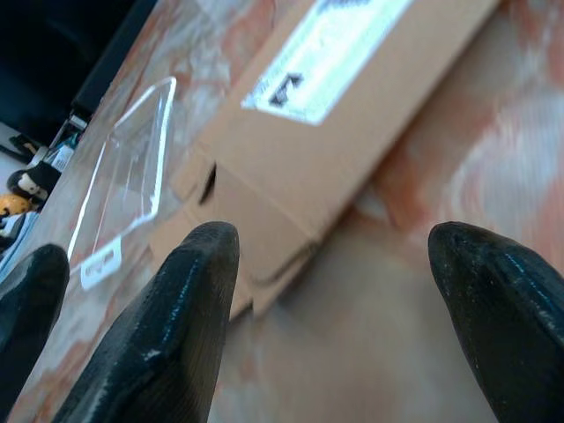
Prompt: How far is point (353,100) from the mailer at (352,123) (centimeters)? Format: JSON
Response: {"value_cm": 1.2}

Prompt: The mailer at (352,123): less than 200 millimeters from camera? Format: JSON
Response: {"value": true}

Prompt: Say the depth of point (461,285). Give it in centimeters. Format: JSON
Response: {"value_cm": 8.1}

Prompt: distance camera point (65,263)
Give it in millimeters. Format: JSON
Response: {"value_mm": 152}

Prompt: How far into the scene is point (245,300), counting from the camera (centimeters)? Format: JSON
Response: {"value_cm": 13.9}

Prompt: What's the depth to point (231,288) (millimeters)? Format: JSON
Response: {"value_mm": 91}

